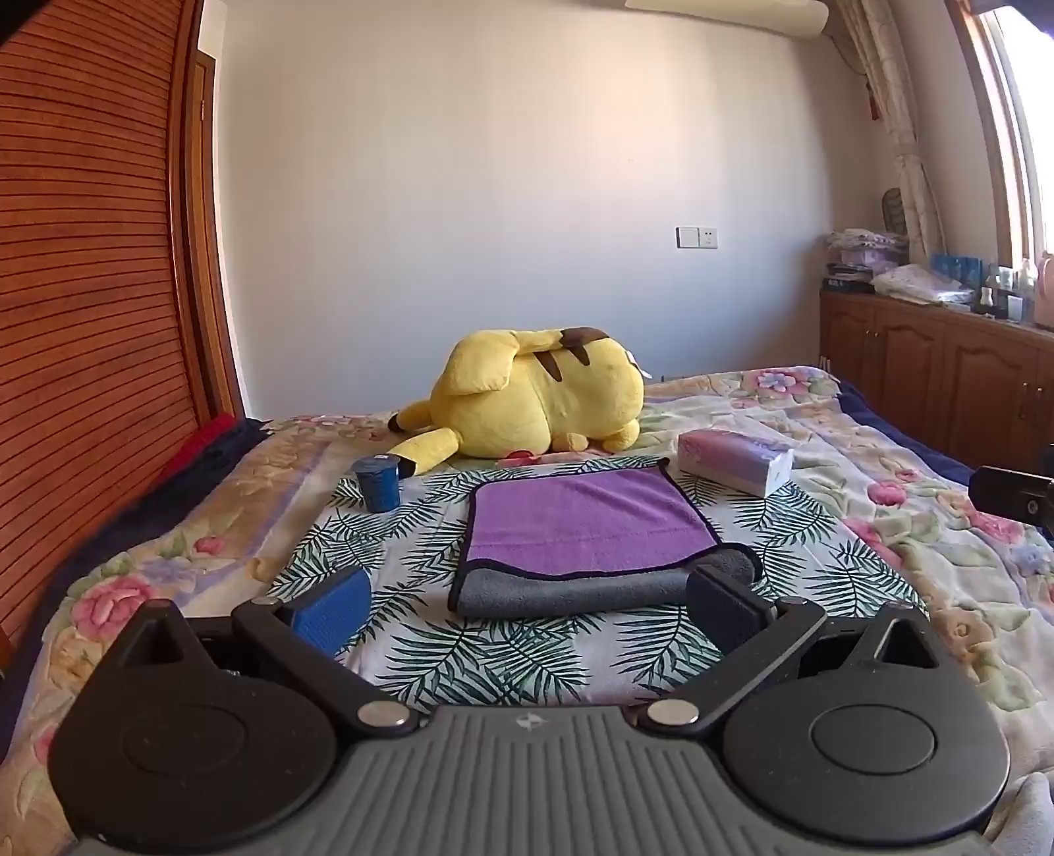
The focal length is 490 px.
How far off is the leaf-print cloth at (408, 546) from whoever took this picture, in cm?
It's about 57.1 cm away.
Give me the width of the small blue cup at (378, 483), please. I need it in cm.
Somewhere near 5.8 cm.
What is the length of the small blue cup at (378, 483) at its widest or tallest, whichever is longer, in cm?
close to 8.1 cm
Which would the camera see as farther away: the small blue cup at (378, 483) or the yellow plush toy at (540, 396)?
the yellow plush toy
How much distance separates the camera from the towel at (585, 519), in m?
The depth is 0.598 m.
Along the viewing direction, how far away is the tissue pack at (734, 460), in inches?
The tissue pack at (734, 460) sits about 25.1 in away.
